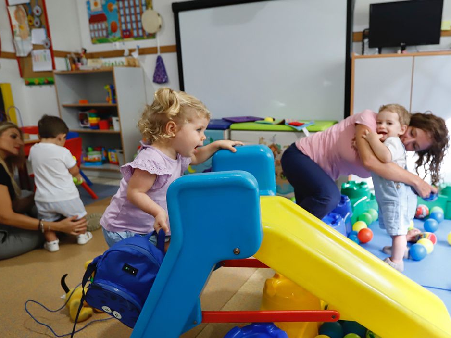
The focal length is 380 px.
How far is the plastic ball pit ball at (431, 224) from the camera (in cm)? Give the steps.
Endpoints: (431, 216), (431, 232)
Actual size ≈ 10.2 cm
Size in pixels = 232 - 216 = 16 px
Depth = focal length × actual size / size in pixels = 380 × 10.2 / 16 = 242.2 cm
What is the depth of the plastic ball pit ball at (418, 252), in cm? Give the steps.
Endpoints: (408, 252), (426, 252)
Actual size ≈ 10.2 cm
Size in pixels = 426 - 408 = 18 px
Depth = focal length × actual size / size in pixels = 380 × 10.2 / 18 = 215.3 cm
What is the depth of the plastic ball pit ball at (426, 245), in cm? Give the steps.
Endpoints: (419, 239), (432, 252)
Actual size ≈ 10.7 cm
Size in pixels = √((432 - 419)² + (252 - 239)²) = 18 px
Depth = focal length × actual size / size in pixels = 380 × 10.7 / 18 = 225.9 cm
